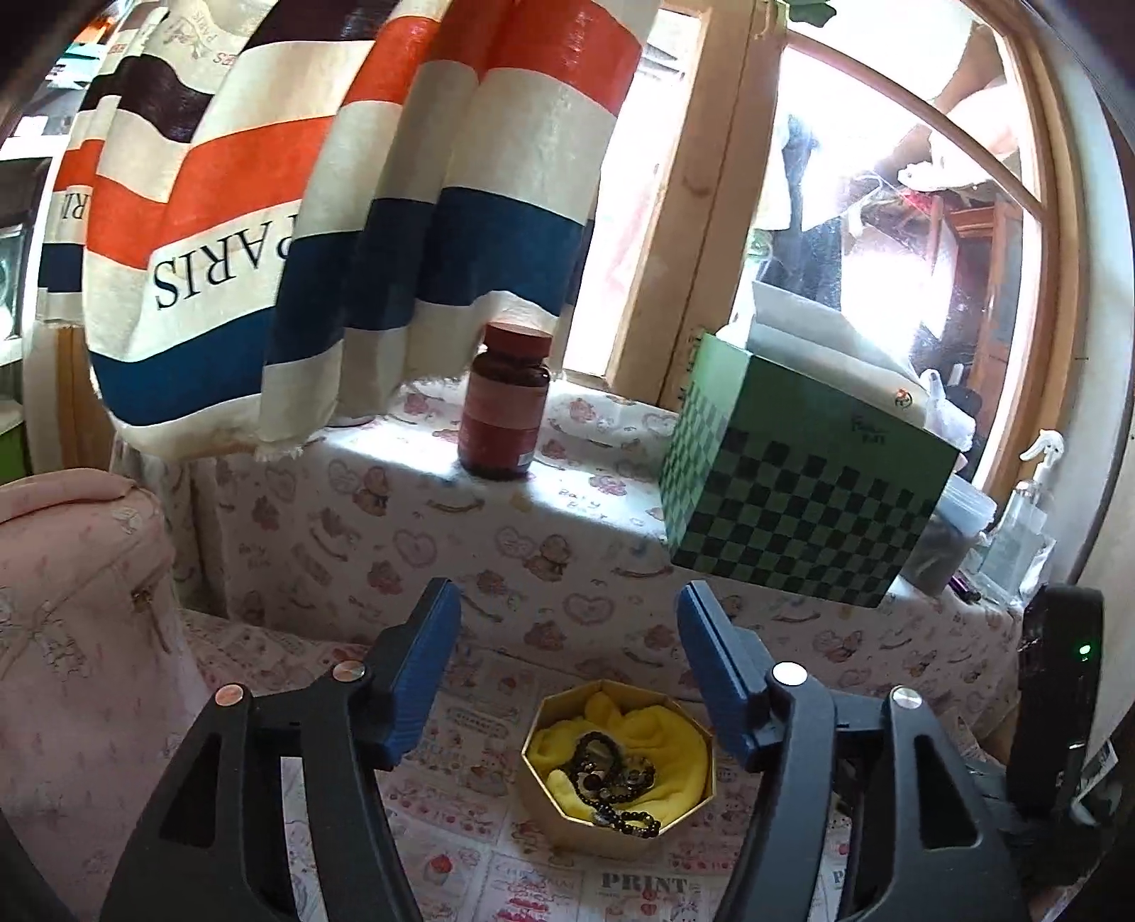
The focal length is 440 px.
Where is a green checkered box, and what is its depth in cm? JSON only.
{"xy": [789, 484], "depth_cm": 22.7}
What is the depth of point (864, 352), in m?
0.229
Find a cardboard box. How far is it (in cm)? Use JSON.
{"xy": [565, 830], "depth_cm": 18.1}
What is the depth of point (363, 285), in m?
0.181
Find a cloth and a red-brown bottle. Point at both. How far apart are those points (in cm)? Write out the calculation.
Cloth: pixel (320, 542), depth ≈ 31.6 cm
Red-brown bottle: pixel (506, 395), depth ≈ 27.9 cm
Difference in the image plane ≈ 19.5 cm
Depth difference = 31.6 - 27.9 = 3.7 cm
Distance = √(difference in the image plane² + depth difference²) = √(19.5² + 3.7²) = 19.8 cm
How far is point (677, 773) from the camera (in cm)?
22.7
